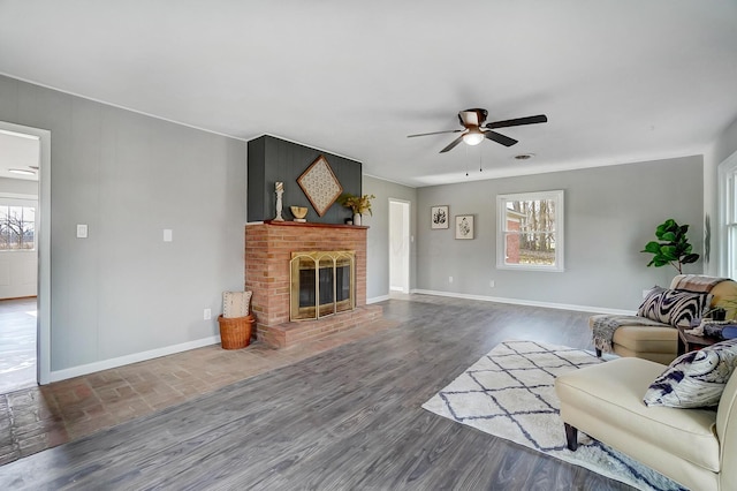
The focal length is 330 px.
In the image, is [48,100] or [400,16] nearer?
[400,16]

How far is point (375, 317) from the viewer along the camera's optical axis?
501 centimetres

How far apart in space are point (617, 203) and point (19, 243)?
11183 mm

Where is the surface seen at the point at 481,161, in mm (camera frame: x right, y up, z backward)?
(1808, 1331, -5281)

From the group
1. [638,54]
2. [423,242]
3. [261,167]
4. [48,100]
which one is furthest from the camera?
[423,242]

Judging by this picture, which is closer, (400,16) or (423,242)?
(400,16)

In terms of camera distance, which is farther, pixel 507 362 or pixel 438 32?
pixel 507 362

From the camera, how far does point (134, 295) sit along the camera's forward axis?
10.8 ft

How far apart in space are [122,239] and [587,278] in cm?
663

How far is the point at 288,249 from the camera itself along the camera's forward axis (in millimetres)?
4141

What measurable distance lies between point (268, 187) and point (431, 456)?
3276 mm

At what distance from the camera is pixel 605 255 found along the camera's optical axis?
18.1 ft

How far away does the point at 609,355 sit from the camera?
11.6ft

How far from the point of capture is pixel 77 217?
2.96 metres

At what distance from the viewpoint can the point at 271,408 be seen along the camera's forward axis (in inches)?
93.6

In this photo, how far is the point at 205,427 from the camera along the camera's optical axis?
2.14m

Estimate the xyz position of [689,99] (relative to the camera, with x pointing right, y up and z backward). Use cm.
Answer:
(288, 131, -297)

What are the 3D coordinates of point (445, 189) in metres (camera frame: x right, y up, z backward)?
(1.69, 1.23, -7.30)

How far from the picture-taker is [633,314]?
5.16 metres

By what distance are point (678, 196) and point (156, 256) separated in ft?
23.2

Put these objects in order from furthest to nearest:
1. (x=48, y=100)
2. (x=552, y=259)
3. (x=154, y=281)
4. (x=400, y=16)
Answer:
(x=552, y=259) → (x=154, y=281) → (x=48, y=100) → (x=400, y=16)

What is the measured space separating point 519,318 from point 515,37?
413 centimetres

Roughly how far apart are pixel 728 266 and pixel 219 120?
5.85 meters
